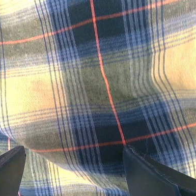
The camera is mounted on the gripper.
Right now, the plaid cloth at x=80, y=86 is 5 centimetres from the gripper tips.
